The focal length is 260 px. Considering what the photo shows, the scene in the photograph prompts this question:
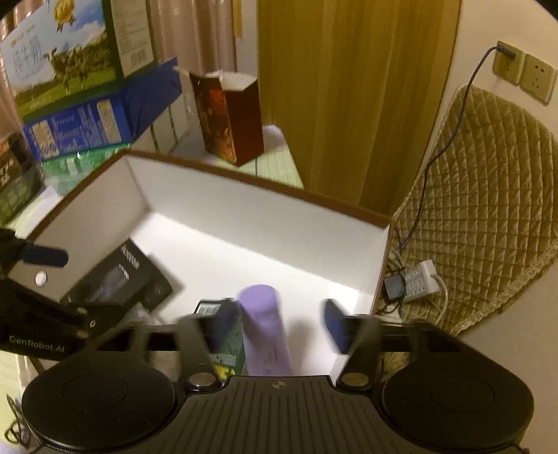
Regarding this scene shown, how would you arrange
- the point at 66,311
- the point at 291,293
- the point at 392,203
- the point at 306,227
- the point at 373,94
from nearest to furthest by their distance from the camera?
the point at 66,311
the point at 306,227
the point at 291,293
the point at 373,94
the point at 392,203

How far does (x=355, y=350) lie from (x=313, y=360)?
18.8cm

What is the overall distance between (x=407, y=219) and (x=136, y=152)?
27.24 inches

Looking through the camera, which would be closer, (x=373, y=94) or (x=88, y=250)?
(x=88, y=250)

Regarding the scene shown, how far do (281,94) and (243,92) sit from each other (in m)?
0.165

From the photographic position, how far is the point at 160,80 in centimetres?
36.6

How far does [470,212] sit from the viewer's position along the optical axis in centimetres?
46.2

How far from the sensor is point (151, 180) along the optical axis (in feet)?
1.007

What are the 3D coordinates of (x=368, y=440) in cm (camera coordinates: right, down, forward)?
(1.8, 3.9, 3.6)

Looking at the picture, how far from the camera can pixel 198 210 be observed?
30.7 centimetres

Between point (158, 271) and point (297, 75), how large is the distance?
44.8 cm

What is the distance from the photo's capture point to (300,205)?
0.226m

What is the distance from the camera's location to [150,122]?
37.2cm

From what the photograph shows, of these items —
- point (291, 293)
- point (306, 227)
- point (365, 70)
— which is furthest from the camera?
point (365, 70)

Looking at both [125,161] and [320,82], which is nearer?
[125,161]

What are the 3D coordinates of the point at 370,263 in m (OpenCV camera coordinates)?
(0.090, 0.025, 0.235)

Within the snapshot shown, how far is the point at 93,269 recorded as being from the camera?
25.0 cm

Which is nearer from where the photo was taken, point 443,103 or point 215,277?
point 215,277

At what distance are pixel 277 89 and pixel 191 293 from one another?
1.391 ft

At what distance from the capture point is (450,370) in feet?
0.165

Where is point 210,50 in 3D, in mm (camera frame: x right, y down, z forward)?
(-315, -890, 972)

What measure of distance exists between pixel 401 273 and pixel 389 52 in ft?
1.749

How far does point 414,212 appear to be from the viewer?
65.0 cm
